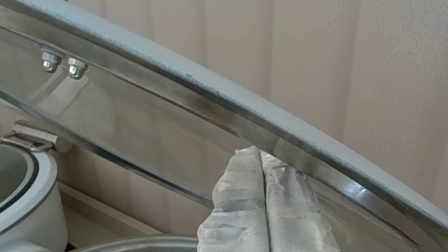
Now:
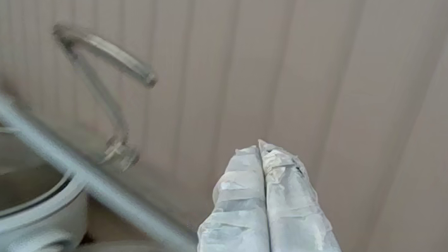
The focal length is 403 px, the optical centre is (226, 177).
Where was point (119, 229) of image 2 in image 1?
[105, 228]
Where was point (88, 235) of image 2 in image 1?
[69, 244]
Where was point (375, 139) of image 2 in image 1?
[420, 37]
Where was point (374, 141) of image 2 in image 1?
[419, 41]
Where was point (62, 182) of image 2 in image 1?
[27, 180]
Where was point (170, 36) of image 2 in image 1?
out of view
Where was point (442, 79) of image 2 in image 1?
out of view
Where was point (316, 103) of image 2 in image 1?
[330, 11]
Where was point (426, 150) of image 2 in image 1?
out of view
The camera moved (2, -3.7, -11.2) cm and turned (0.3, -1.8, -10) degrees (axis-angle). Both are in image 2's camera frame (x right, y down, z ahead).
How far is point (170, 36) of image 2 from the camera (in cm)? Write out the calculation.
In image 1: out of view, so can't triangulate
Estimated depth ~ 56.7 cm
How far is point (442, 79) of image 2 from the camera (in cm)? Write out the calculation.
In image 1: out of view, so can't triangulate
Estimated depth ~ 35.1 cm
